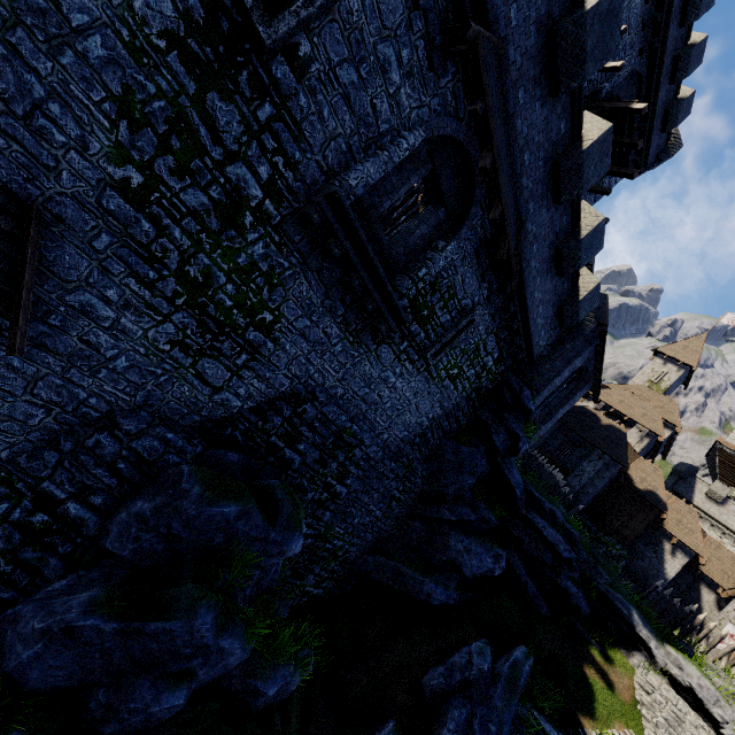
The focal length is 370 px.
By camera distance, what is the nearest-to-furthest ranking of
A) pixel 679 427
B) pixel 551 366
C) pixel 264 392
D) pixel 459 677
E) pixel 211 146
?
pixel 211 146
pixel 264 392
pixel 459 677
pixel 551 366
pixel 679 427

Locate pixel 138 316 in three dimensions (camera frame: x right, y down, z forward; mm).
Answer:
(-4357, -972, 6988)

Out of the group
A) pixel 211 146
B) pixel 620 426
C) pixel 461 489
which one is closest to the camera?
pixel 211 146

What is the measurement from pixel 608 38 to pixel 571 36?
117 centimetres

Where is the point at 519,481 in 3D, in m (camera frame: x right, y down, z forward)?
(7.39, 5.55, 17.84)

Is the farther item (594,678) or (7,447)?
(594,678)

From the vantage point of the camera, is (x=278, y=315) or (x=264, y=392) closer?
(x=278, y=315)

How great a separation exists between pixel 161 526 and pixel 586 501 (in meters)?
27.7

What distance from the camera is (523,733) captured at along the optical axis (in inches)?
503

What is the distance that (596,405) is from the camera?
33.5 m

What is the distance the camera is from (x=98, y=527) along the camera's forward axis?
757 cm

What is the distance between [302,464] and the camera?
1113 centimetres

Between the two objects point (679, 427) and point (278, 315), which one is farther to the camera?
point (679, 427)

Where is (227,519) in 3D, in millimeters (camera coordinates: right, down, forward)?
(-2943, 3209, 7750)

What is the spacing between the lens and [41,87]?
4891 mm

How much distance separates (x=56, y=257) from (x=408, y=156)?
7.31 meters

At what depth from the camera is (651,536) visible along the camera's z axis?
1069 inches

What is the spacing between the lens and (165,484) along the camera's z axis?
7484 millimetres

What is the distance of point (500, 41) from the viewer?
24.0 feet

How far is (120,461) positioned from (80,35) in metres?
7.09

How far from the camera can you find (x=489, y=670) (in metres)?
13.2

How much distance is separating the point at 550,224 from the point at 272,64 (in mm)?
9259

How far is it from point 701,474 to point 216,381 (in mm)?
95878
